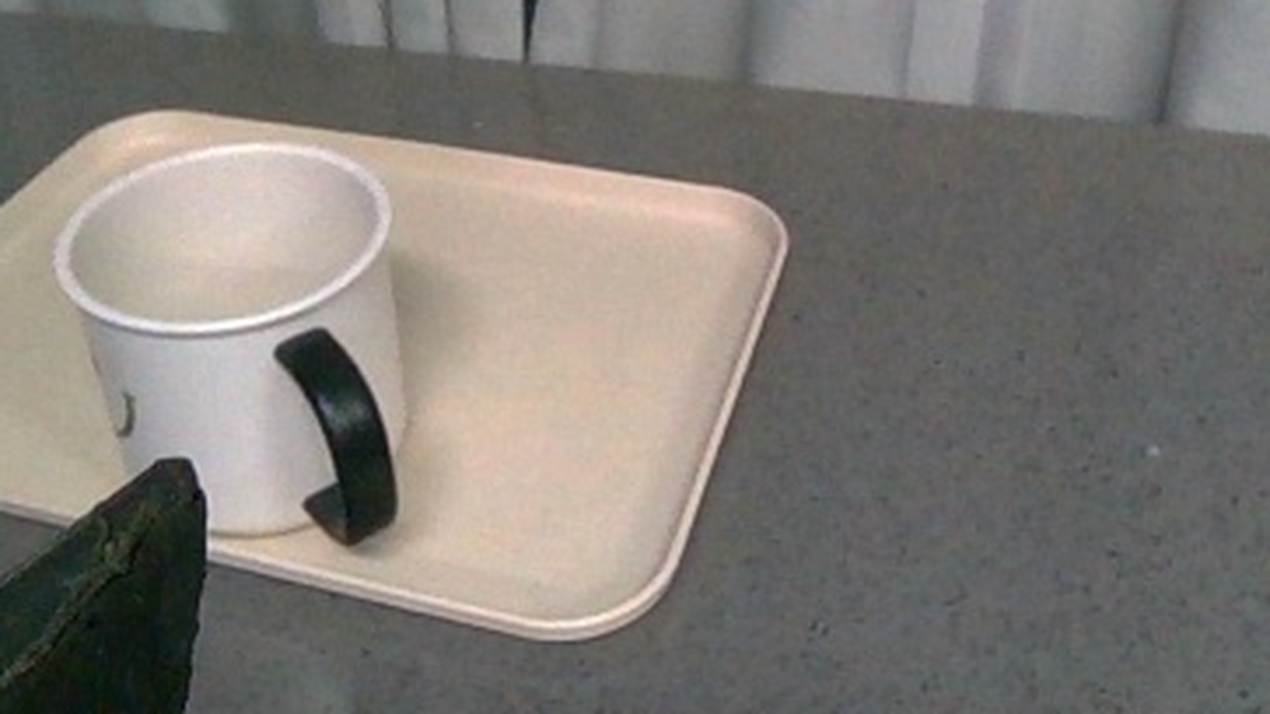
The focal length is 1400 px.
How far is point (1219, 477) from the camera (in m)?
0.439
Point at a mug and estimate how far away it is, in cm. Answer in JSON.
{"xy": [215, 334], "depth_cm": 37.5}
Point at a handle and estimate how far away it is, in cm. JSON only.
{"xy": [341, 435], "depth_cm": 36.8}
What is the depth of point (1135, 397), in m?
0.472
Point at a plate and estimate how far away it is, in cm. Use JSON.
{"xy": [600, 390], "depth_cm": 47.7}
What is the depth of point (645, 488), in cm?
43.7
